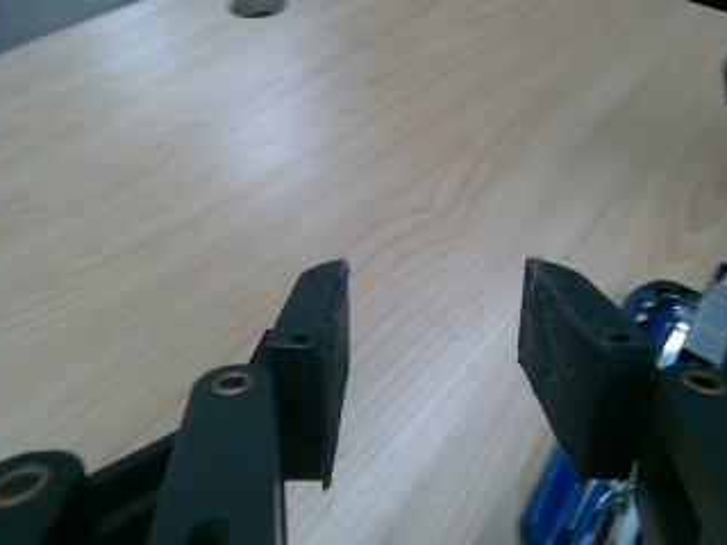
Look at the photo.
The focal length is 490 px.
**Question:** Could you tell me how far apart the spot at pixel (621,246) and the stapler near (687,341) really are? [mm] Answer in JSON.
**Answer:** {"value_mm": 81}

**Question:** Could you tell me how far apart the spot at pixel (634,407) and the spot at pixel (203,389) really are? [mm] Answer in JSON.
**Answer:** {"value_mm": 62}

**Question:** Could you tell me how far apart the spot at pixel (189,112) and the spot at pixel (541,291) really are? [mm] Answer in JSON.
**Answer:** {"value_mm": 298}

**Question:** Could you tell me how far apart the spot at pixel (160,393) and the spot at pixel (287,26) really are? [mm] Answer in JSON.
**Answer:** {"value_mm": 312}

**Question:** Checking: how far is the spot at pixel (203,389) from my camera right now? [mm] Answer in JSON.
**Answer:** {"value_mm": 69}

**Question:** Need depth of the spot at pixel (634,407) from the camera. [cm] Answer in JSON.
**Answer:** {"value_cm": 7.1}

